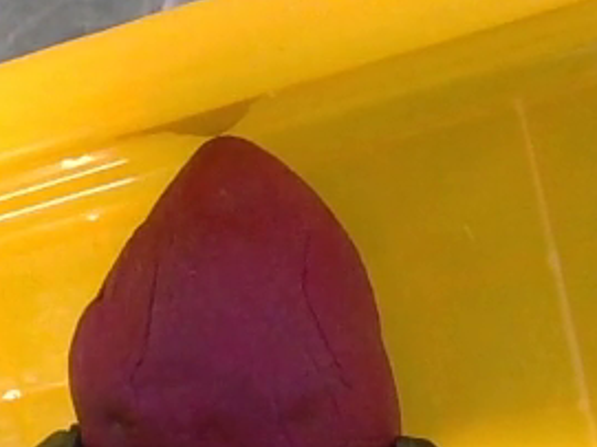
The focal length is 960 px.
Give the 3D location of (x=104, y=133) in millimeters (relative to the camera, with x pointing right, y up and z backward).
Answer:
(-22, 10, -110)

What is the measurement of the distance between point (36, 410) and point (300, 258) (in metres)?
0.078

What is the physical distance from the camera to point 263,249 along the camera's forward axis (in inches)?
4.85

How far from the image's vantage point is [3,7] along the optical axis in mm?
170

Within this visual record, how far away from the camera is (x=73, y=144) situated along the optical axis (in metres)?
0.110

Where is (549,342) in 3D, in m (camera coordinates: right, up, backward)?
(0.044, -0.021, -0.167)

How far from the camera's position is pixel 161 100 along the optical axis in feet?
0.355

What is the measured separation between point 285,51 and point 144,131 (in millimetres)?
18

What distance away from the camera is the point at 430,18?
0.345 feet

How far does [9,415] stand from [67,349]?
18mm

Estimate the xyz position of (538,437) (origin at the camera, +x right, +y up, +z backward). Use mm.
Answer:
(43, -38, -169)

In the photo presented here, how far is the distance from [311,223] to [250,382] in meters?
0.023

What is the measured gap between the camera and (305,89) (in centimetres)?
11.0

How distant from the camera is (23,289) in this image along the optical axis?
17.3 centimetres

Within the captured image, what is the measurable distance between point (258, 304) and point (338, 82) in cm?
3.0

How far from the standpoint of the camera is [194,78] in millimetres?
107

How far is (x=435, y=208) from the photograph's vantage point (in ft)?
0.545
